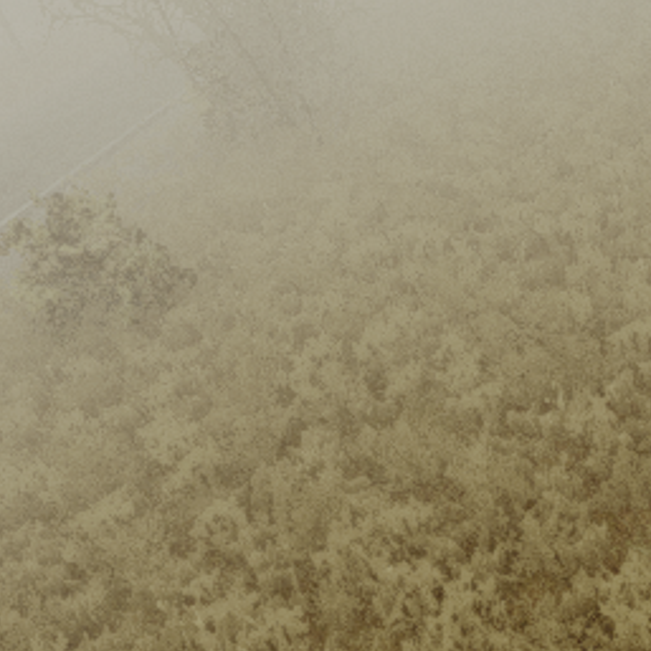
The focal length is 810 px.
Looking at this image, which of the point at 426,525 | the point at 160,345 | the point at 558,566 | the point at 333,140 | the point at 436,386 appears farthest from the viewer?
the point at 333,140

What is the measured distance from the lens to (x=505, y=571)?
6884 millimetres

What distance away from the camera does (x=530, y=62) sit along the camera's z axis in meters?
16.5

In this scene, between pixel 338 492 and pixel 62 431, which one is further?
pixel 62 431

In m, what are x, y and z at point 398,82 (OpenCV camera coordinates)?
(1.71, -5.59, 18.05)

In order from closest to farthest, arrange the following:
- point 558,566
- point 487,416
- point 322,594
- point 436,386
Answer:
point 558,566 → point 322,594 → point 487,416 → point 436,386

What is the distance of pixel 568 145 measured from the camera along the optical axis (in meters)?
12.1

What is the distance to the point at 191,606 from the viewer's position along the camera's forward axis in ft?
24.7

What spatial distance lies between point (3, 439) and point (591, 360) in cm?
726

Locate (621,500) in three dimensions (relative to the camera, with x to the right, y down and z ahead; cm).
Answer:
(255, 148, 682)

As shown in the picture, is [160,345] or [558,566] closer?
[558,566]

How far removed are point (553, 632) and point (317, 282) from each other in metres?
6.62

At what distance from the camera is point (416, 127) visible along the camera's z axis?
15.4 meters

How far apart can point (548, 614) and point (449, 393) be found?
3.32m

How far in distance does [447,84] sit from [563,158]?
5.44 m

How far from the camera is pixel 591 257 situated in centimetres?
917

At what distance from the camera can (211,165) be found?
17310mm

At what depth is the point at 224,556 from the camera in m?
8.33

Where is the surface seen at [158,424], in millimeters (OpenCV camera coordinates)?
(-1723, 1013, 9598)

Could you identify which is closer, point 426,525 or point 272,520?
point 426,525

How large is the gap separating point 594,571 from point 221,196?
1029cm

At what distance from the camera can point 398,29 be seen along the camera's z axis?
21601 mm

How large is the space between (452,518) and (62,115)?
21.3 meters
